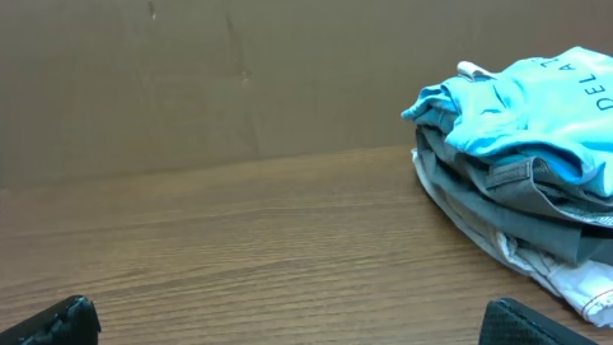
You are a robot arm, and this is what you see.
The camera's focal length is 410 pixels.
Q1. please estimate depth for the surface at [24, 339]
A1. The surface at [24, 339] sits about 6.9 cm away.

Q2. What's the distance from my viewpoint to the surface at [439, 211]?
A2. Estimated at 45.2 cm.

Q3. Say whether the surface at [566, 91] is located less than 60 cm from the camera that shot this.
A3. Yes

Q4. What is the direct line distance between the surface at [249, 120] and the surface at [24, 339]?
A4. Around 55.7 cm, point to point.

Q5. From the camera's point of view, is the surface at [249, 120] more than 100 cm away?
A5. No

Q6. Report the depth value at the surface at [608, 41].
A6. It's about 56.2 cm away.

